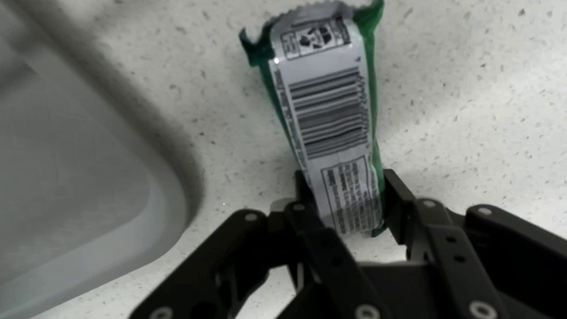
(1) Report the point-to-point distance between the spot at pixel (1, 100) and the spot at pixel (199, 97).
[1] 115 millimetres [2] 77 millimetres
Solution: 2
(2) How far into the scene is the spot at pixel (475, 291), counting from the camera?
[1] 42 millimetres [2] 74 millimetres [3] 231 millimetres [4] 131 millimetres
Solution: 2
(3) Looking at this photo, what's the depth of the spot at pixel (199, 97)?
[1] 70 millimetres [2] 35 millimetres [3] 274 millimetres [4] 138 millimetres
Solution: 4
